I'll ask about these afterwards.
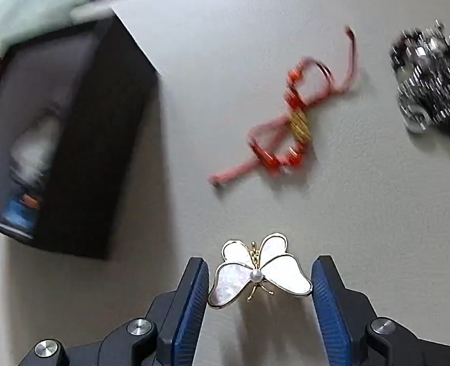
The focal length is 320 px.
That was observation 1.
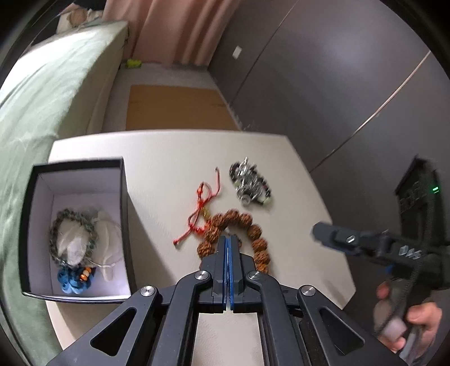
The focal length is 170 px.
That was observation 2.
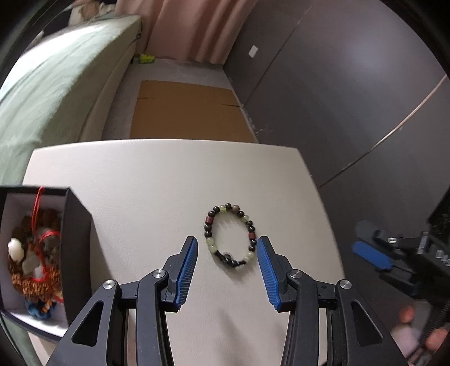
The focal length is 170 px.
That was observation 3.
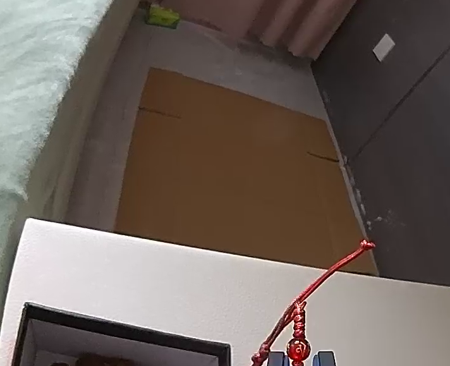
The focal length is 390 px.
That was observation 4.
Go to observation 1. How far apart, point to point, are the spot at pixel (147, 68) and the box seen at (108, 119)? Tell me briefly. I'd say 4.5 cm.
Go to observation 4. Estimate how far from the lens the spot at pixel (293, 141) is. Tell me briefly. About 123.8 cm.
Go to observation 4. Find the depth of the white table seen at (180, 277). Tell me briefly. Estimated at 26.3 cm.
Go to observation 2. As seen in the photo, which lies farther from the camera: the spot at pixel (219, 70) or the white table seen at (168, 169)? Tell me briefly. The spot at pixel (219, 70) is further.
